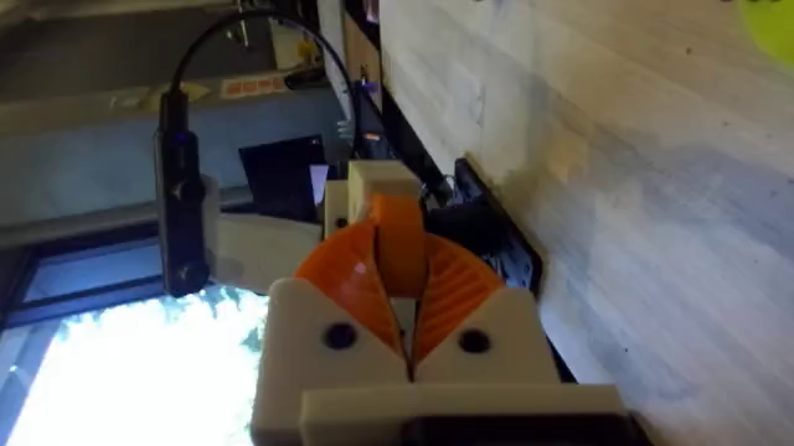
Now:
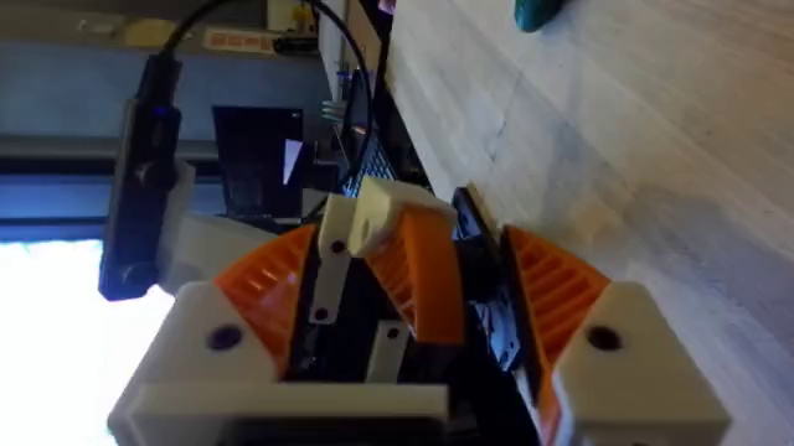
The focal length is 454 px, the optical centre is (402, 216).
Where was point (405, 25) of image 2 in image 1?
[389, 29]
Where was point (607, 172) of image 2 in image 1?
[566, 104]
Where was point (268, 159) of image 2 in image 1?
[297, 186]
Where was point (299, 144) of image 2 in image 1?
[325, 168]
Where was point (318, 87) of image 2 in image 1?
[331, 112]
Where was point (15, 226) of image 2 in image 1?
[85, 295]
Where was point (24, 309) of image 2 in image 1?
[106, 370]
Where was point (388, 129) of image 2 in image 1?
[399, 132]
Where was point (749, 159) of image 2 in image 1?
[661, 54]
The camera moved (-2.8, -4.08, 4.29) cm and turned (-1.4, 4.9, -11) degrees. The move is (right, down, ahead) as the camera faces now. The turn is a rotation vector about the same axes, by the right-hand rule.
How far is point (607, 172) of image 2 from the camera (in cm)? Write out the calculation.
In image 1: (566, 104)
Lens distortion: small
With the camera's turn undone = (566, 104) rotated by (1.4, -4.9, 11) degrees = (543, 125)
Shift in x = 543 - 607 = -64 px
Pixels from centre = 543 - 402 = 141 px
Depth = (focal length * move right - pixels from centre * move ahead) / shift = (454 * (-2.8) - 141 * 4.29) / (-64) = (-1271.2 - 604.89) / (-64) = -1876.09 / (-64) = 29.3 cm
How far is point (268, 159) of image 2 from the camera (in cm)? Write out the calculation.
In image 1: (297, 186)
Lens distortion: small
With the camera's turn undone = (297, 186) rotated by (1.4, -4.9, 11) degrees = (264, 150)
Shift in y = 150 - 159 = -9 px, too small to triangulate
Estimated depth: about 208.0 cm
